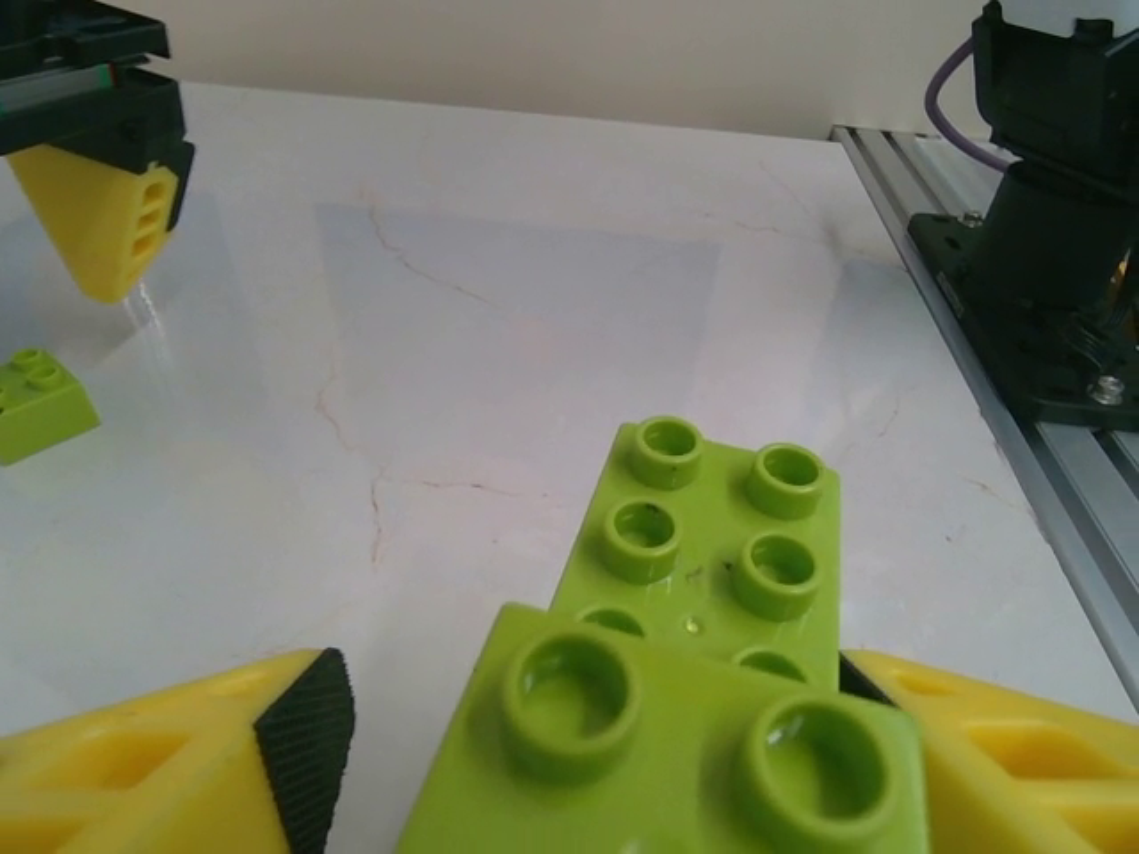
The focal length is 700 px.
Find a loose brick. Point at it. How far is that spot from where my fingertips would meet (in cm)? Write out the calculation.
Where the fingertips would meet: pixel (582, 686), depth: about 9.4 cm
Loose brick: pixel (36, 401), depth: about 23.4 cm
Forward = object depth - fingertip depth = 23.4 - 9.4 = 14.0 cm
Right of the fingertips: about -18.2 cm
Down from the fingertips: about -4.3 cm
Total distance = sqrt(forward^2 + right^2 + down^2) = sqrt(14.0^2 + (-18.2)^2 + (-4.3)^2) = 23.4 cm
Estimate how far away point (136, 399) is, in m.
0.267
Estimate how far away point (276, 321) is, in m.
0.316
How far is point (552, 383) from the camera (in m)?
0.290
